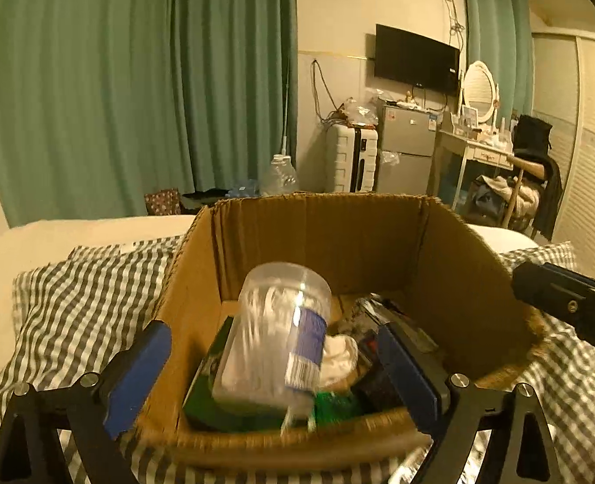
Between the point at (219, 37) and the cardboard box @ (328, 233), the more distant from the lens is the point at (219, 37).
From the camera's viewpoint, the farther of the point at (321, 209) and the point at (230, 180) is the point at (230, 180).
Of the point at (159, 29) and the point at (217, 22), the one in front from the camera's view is the point at (159, 29).
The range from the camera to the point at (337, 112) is 169 cm.
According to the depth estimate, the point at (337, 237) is 31 cm from the camera.
